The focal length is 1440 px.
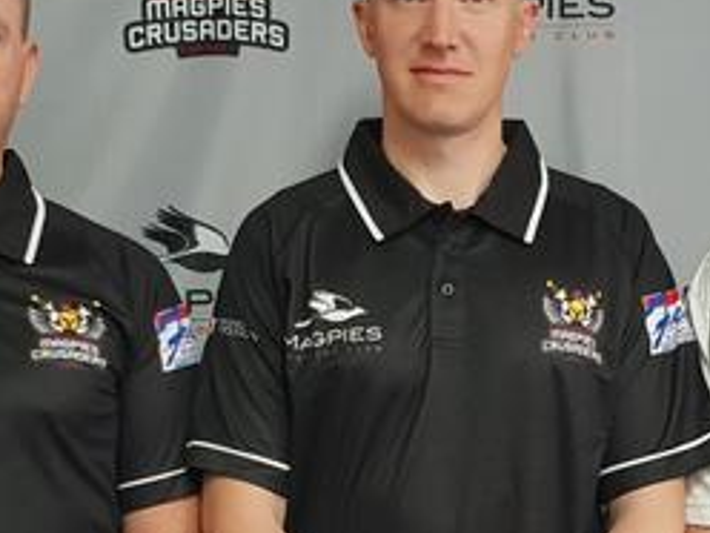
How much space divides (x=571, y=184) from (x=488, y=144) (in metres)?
0.14

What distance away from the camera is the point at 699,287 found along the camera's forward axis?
194 centimetres

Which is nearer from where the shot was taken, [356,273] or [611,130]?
[356,273]

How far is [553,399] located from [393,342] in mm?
210

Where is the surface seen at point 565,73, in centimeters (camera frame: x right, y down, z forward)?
(35, -32, 237)

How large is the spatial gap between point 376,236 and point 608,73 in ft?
2.37

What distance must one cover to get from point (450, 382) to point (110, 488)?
451 mm

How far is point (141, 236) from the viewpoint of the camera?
238 cm

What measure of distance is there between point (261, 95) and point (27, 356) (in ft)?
2.48

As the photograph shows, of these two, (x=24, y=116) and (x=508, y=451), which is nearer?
(x=508, y=451)

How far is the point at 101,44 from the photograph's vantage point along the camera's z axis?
2.38 m

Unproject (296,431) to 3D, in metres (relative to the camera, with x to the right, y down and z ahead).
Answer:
(-0.07, 0.21, 1.80)

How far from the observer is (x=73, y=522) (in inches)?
70.0

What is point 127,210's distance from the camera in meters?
2.38

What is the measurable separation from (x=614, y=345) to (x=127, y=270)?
636mm

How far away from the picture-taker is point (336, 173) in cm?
192

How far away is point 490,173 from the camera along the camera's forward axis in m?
1.86

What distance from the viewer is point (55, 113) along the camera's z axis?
2378 millimetres

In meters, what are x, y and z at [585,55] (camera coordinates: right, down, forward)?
(0.38, -0.35, 2.36)

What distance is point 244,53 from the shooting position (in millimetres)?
2373

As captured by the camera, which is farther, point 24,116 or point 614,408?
point 24,116
